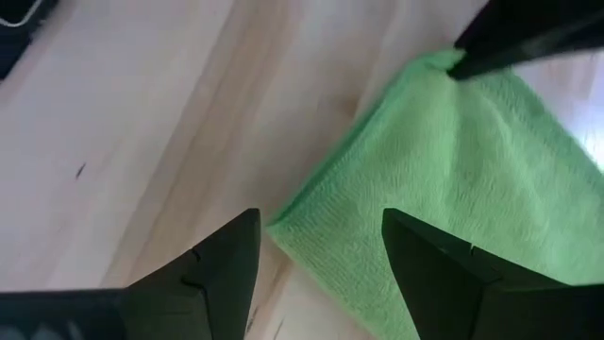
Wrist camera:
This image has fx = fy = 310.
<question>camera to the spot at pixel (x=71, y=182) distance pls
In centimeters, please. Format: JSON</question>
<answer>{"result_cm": 12.3}</answer>
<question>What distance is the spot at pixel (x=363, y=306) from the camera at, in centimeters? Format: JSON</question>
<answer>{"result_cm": 14.1}</answer>
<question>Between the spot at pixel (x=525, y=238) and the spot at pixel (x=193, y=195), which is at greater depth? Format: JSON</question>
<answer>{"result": "spot at pixel (x=525, y=238)"}</answer>
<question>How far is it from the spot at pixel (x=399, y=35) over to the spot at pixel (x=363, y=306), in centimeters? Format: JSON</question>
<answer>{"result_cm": 13.9}</answer>
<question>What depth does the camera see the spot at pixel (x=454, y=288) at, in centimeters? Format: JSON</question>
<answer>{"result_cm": 6.8}</answer>
